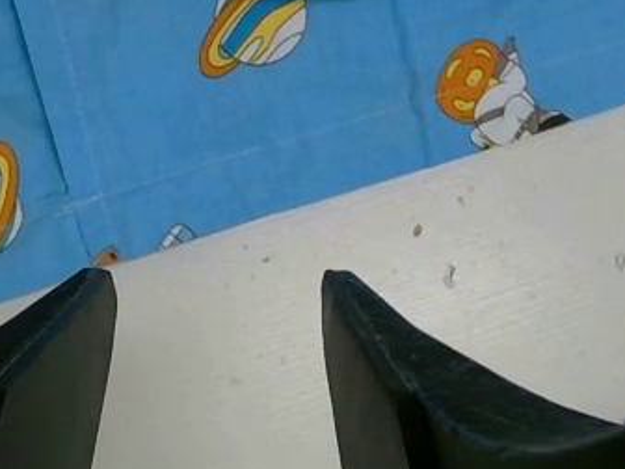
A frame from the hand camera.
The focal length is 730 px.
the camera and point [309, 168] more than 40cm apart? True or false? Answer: false
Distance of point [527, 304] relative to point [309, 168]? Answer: 12.8cm
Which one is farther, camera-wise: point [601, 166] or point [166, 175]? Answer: point [601, 166]
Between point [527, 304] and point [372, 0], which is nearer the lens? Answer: point [372, 0]
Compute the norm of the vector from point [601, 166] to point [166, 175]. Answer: 20.5cm
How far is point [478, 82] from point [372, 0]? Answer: 6.1cm
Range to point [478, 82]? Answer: 32.8cm
